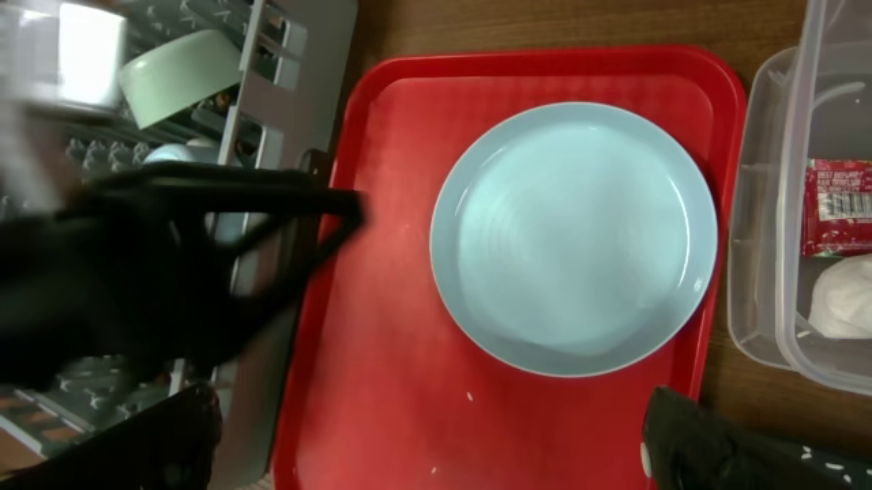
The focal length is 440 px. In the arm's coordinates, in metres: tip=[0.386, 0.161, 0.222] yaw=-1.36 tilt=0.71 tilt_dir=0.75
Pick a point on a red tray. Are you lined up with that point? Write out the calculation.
Red tray: pixel (413, 414)
Where the gripper would land if it went straight down: (568, 347)
Error right in the image ≈ -0.119 m
Error up in the image ≈ -0.055 m
Image right, in the arm's axes = (cos(yaw), sin(yaw)) = (cos(-1.36), sin(-1.36)) = (0.209, -0.978)
Image up, in the arm's axes = (-sin(yaw), cos(yaw)) = (0.978, 0.209)
Move = error right × image right + error up × image up = -0.119 × (0.209, -0.978) + (-0.055) × (0.978, 0.209) = (-0.079, 0.105) m
New position = tip + move = (0.386, 0.161) + (-0.079, 0.105) = (0.307, 0.266) m
Length of the move = √((-0.079)² + 0.105²) = 0.131 m
Lined up (within 0.02 m)? 0.131 ≥ 0.02, so no
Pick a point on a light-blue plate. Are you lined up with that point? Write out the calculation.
Light-blue plate: pixel (574, 232)
Where the gripper would land if it went straight down: (568, 347)
Error right in the image ≈ 0.008 m
Error up in the image ≈ 0.078 m
Image right, in the arm's axes = (cos(yaw), sin(yaw)) = (cos(-1.36), sin(-1.36)) = (0.209, -0.978)
Image up, in the arm's axes = (-sin(yaw), cos(yaw)) = (0.978, 0.209)
Move = error right × image right + error up × image up = 0.008 × (0.209, -0.978) + 0.078 × (0.978, 0.209) = (0.078, 0.008) m
New position = tip + move = (0.386, 0.161) + (0.078, 0.008) = (0.464, 0.169) m
Length of the move = √(0.078² + 0.008²) = 0.078 m
Lined up (within 0.02 m)? 0.078 ≥ 0.02, so no
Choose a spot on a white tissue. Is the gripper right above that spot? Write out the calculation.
White tissue: pixel (839, 319)
Where the gripper would land if it went straight down: (568, 347)
Error right in the image ≈ 0.135 m
Error up in the image ≈ 0.018 m
Image right, in the arm's axes = (cos(yaw), sin(yaw)) = (cos(-1.36), sin(-1.36)) = (0.209, -0.978)
Image up, in the arm's axes = (-sin(yaw), cos(yaw)) = (0.978, 0.209)
Move = error right × image right + error up × image up = 0.135 × (0.209, -0.978) + 0.018 × (0.978, 0.209) = (0.046, -0.128) m
New position = tip + move = (0.386, 0.161) + (0.046, -0.128) = (0.432, 0.033) m
Length of the move = √(0.046² + (-0.128)²) = 0.136 m
Lined up (within 0.02 m)? 0.136 ≥ 0.02, so no
